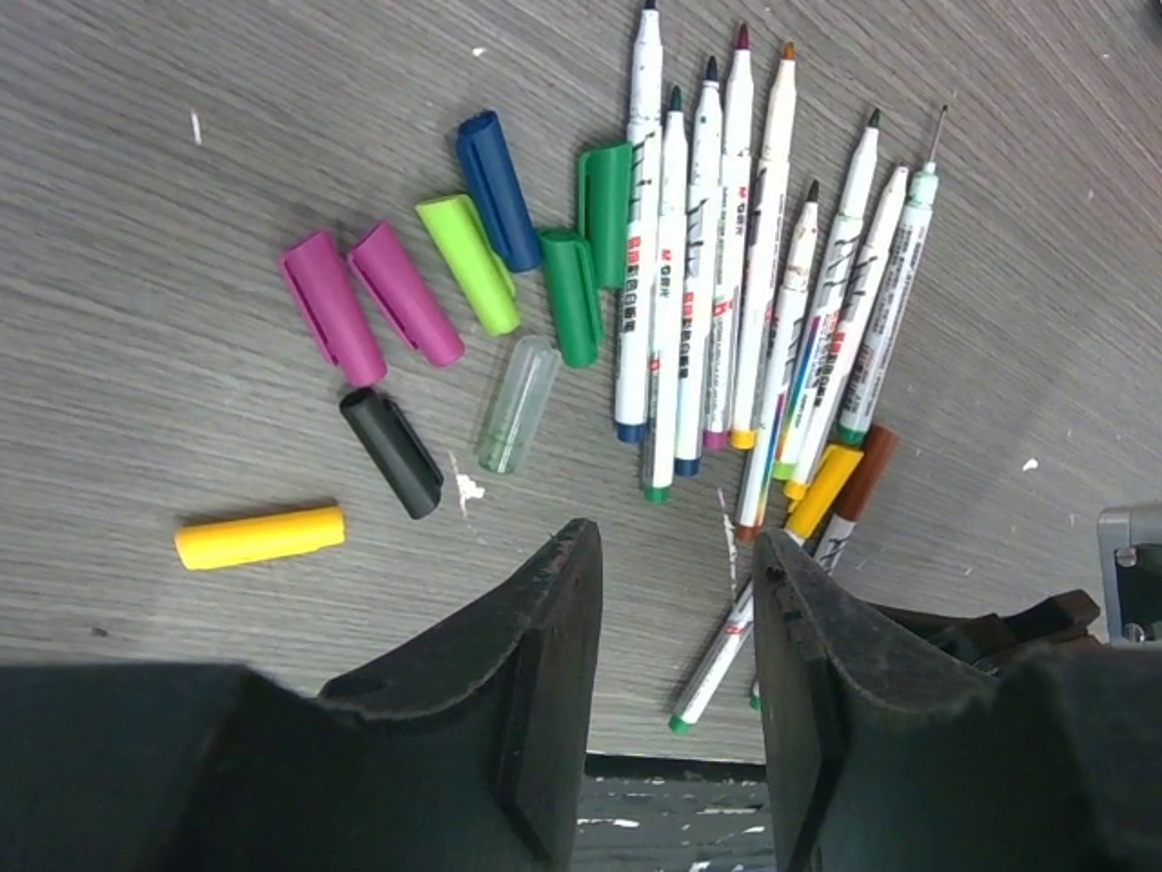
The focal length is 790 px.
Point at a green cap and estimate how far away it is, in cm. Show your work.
Position in the image: (565, 249)
Endpoints: (561, 229), (586, 365)
Size in pixels = √((586 − 561)² + (365 − 229)²) = 138 px
Actual size ≈ 4.1 cm
Distance from the camera = focal length × actual size / size in pixels = 790 × 4.1 / 138 = 23.5 cm
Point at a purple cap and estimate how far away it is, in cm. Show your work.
Position in the image: (378, 255)
Endpoints: (365, 236), (445, 366)
Size in pixels = √((445 − 365)² + (366 − 236)²) = 153 px
Actual size ≈ 4.0 cm
Distance from the camera = focal length × actual size / size in pixels = 790 × 4.0 / 153 = 20.7 cm
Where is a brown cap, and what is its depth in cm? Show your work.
Position in the image: (881, 444)
Endpoints: (844, 516), (887, 430)
Size in pixels = √((887 − 844)² + (516 − 430)²) = 96 px
Actual size ≈ 4.0 cm
Distance from the camera = focal length × actual size / size in pixels = 790 × 4.0 / 96 = 32.9 cm
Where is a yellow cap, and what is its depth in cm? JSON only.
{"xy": [251, 540], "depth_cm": 21.6}
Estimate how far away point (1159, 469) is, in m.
0.454
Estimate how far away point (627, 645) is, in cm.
31.2
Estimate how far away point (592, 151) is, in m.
0.218
